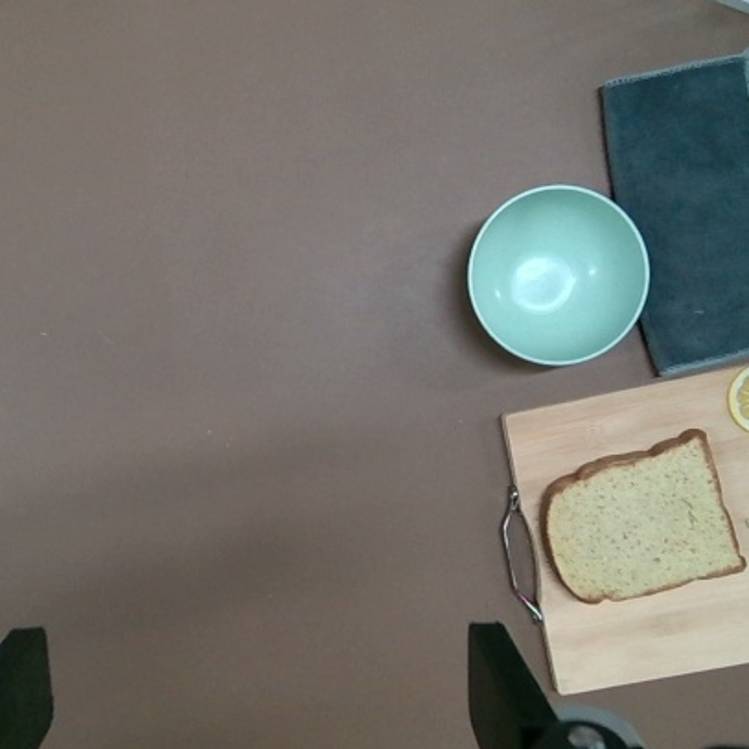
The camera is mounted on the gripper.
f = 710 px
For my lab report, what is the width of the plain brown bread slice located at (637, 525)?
14.1 centimeters
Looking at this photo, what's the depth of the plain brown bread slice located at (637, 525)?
55.5 centimeters
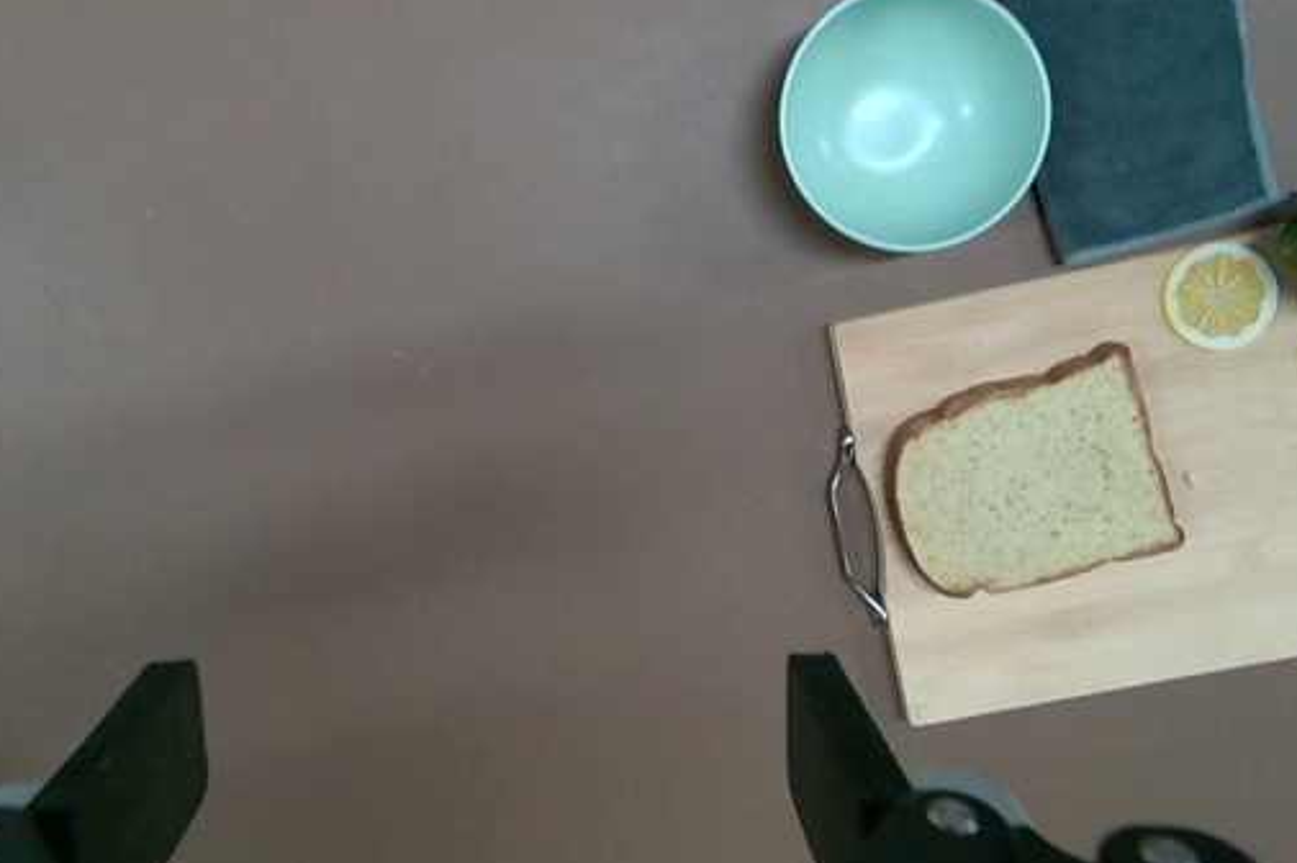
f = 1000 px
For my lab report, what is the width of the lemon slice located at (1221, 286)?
5.9 centimeters
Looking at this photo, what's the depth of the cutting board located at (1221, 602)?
54.8 centimeters
